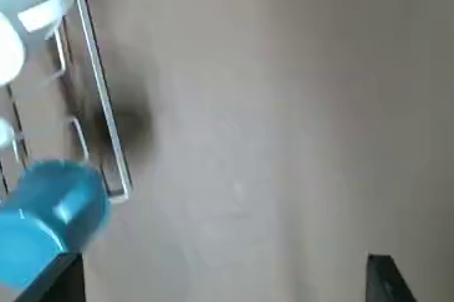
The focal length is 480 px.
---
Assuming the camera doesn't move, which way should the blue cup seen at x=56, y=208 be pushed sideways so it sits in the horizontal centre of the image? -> right
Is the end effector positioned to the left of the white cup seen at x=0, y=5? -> no
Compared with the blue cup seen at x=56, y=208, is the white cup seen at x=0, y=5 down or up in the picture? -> up
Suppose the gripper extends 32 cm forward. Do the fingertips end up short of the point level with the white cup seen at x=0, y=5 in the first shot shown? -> no
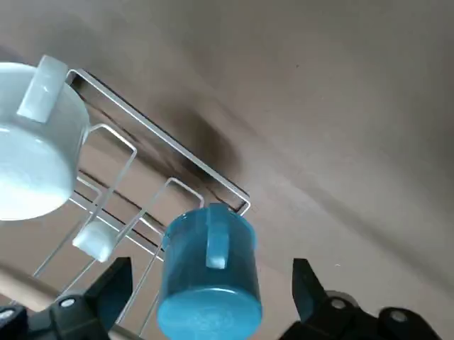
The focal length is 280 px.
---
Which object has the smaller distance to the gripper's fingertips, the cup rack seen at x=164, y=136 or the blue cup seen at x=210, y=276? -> the blue cup
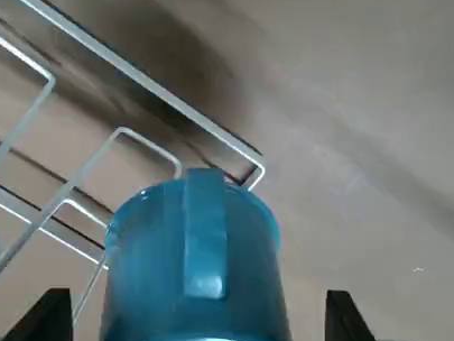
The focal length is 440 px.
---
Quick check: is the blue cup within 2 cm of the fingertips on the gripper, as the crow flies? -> no
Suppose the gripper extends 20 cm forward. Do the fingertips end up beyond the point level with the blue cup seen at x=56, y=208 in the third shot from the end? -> yes
